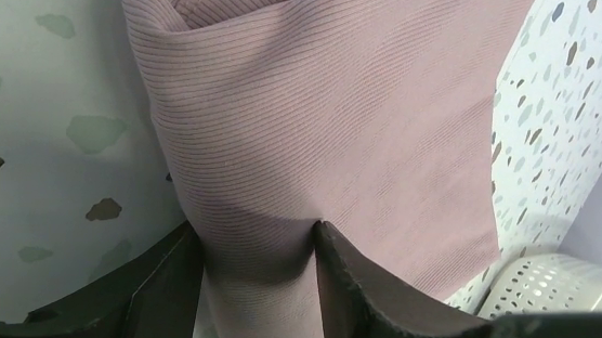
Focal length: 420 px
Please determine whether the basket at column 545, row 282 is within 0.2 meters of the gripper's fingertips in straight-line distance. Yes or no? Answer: no
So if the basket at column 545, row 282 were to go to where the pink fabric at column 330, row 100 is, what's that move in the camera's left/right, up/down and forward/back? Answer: 0.26 meters left, 0.15 meters up, 0.30 meters back
